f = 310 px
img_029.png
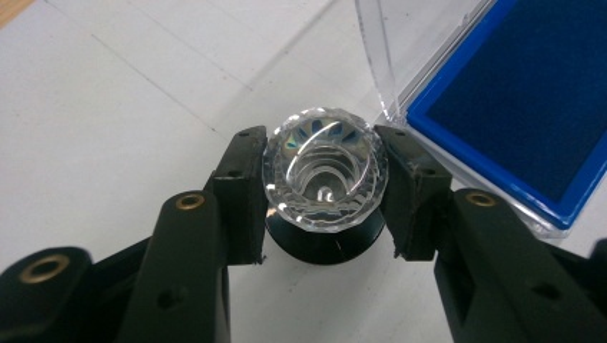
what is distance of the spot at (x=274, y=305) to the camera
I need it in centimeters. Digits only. 13.9
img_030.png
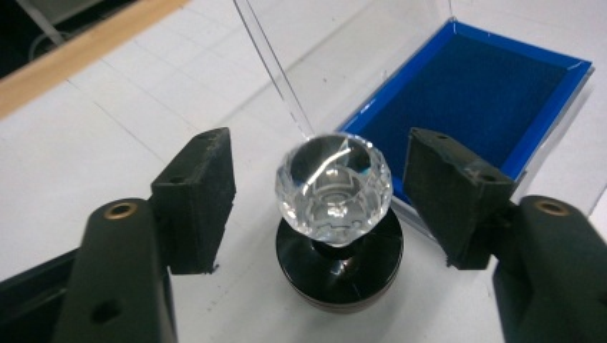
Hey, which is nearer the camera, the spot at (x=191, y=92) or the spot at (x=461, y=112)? spot at (x=461, y=112)
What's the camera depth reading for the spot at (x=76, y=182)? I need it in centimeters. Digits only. 19.2
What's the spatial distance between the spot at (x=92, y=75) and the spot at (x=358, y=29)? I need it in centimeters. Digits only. 22.0
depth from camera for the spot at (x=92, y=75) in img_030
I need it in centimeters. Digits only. 25.4
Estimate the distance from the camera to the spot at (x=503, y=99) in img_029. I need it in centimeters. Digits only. 14.5
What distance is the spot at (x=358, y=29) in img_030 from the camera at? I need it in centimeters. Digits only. 24.1
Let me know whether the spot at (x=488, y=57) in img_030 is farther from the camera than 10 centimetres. Yep.
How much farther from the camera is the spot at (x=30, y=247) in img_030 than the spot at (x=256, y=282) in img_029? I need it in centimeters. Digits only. 2.8
